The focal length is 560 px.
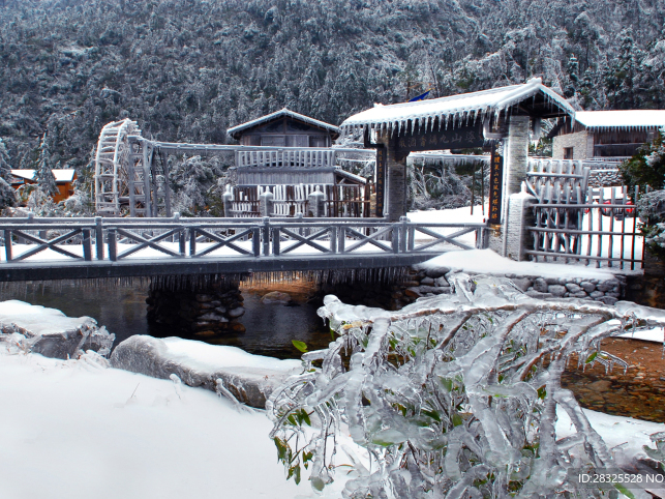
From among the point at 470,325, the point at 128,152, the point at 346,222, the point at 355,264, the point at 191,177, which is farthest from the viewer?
the point at 191,177

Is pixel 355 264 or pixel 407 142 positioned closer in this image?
pixel 355 264

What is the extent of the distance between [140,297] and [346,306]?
39.1 ft

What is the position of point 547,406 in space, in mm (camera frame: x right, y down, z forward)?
(666, 489, 1827)

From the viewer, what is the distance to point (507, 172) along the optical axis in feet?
36.9

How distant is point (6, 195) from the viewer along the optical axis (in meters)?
20.9

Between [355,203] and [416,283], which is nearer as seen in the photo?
[416,283]

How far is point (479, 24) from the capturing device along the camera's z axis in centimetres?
5686

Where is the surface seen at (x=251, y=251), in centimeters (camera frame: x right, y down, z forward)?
(-155, 3, 1062)

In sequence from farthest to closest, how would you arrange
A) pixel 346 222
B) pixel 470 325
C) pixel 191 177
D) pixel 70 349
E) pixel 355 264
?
pixel 191 177 → pixel 346 222 → pixel 355 264 → pixel 70 349 → pixel 470 325

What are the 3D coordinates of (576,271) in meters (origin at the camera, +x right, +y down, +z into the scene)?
(4.00, 0.37, 9.71)

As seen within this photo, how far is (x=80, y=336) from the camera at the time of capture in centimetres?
432

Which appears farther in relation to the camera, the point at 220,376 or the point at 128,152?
the point at 128,152

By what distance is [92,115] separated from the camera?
51108 mm

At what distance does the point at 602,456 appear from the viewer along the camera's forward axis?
1.80 m

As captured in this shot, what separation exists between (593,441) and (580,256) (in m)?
8.77

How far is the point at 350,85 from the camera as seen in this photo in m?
45.1

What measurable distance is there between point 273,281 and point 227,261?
1.10 metres

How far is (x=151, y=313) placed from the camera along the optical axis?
11125mm

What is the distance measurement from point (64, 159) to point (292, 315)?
45.8 metres

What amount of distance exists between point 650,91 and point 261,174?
2483 centimetres

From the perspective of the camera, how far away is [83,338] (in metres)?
4.34

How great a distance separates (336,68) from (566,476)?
5255cm
